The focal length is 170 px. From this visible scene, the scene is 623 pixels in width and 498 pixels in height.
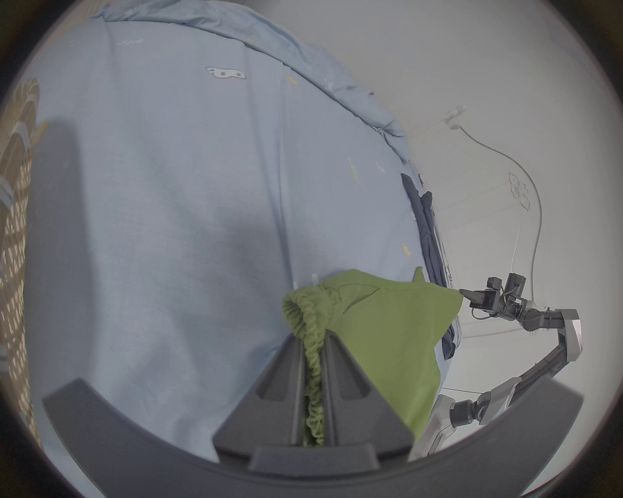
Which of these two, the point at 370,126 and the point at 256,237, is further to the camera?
the point at 370,126

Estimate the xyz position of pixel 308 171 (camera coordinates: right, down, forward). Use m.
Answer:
(-0.005, -0.097, 0.197)

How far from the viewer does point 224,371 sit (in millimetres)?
85

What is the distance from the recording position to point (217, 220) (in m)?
0.111

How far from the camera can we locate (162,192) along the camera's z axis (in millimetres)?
88

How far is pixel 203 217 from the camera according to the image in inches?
4.12

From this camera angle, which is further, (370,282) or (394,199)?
(394,199)

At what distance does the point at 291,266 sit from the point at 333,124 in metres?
0.334

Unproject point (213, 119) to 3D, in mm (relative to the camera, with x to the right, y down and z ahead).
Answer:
(-100, -130, 127)

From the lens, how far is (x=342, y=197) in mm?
228

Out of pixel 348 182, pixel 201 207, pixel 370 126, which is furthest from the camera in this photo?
pixel 370 126

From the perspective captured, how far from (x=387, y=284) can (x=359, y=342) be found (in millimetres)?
92

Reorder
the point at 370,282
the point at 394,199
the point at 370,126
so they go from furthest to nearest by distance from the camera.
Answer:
the point at 370,126 > the point at 394,199 > the point at 370,282

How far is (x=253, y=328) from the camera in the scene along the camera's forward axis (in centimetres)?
10.7

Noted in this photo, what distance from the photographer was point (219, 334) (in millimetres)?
92

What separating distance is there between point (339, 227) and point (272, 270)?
0.353 ft

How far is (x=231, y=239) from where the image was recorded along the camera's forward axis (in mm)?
114

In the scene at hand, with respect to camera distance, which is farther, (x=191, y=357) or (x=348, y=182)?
(x=348, y=182)

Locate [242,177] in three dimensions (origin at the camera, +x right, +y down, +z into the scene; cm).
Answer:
(-6.2, -6.3, 13.3)

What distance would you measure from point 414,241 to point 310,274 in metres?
0.399

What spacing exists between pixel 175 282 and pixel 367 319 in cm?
17.4

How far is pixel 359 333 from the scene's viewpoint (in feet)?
0.511

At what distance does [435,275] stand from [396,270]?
33.4 cm
